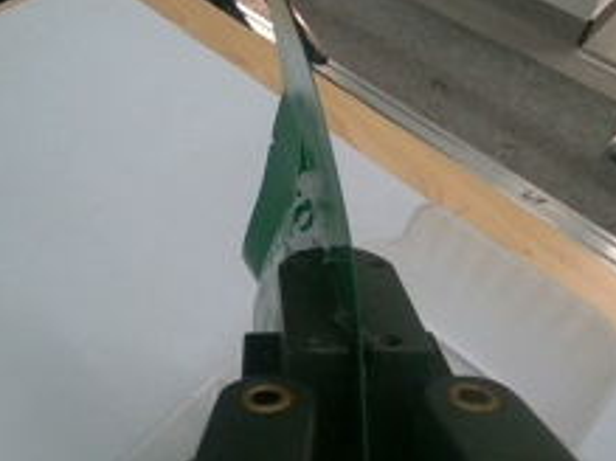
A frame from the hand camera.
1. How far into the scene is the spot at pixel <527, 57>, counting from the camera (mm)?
1608 millimeters.
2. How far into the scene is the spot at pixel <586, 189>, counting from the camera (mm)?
1354 millimeters.
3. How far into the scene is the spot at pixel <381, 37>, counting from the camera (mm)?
1621 millimeters.
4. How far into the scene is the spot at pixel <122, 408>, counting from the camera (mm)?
339 millimeters.
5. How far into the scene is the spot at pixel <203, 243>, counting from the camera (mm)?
414 millimeters.
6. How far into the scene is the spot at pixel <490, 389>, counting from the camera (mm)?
74 millimeters.
